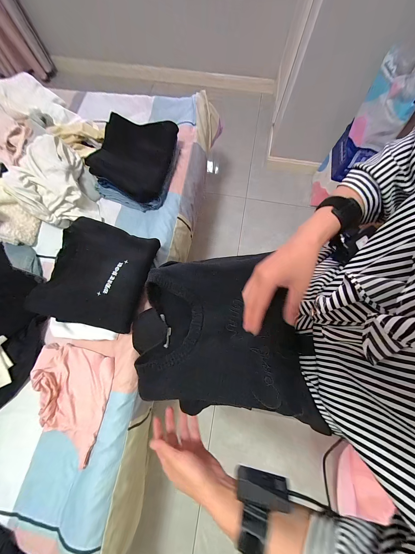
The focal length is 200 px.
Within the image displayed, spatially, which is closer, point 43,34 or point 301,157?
point 301,157

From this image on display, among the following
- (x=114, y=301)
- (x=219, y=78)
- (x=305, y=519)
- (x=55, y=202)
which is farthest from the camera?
(x=219, y=78)

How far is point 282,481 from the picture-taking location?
0.857 ft

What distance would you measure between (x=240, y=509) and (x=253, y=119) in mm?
1584

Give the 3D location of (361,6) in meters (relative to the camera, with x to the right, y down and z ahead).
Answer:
(0.413, -0.727, 0.585)

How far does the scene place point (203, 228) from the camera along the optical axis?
111.1 centimetres

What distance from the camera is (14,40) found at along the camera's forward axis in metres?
1.364

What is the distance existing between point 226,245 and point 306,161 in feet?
2.197

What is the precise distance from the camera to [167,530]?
73.2 centimetres

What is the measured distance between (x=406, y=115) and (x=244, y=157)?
77.8cm

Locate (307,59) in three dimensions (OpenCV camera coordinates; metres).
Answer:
(0.335, -0.732, 0.719)

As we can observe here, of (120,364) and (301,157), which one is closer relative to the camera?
(120,364)

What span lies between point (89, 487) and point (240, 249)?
3.203ft

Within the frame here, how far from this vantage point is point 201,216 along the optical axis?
1.092 metres

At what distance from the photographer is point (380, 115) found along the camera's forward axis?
0.757 m

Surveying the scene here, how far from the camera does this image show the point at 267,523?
0.244m

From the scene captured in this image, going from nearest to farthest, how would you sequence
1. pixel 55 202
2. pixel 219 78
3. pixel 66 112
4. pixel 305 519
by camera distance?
pixel 305 519
pixel 55 202
pixel 66 112
pixel 219 78

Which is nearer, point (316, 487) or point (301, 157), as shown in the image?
point (316, 487)

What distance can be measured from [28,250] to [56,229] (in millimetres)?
108

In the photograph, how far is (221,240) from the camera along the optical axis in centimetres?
114.8

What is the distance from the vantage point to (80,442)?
450mm

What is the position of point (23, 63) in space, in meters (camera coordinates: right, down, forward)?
(-1.333, -1.531, 1.462)

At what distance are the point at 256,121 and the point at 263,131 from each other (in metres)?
0.070
